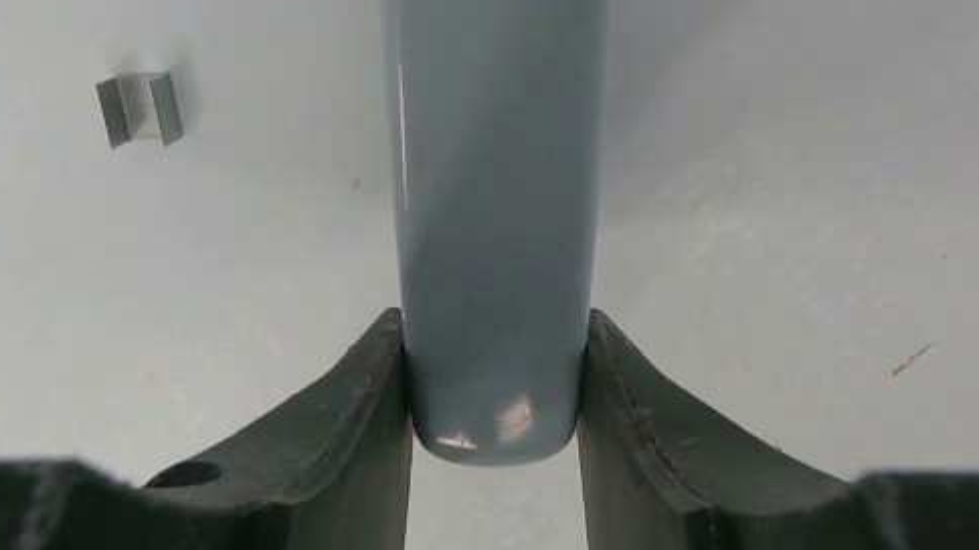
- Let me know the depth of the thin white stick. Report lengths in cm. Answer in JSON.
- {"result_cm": null}
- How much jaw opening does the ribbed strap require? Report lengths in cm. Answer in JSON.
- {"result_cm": null}
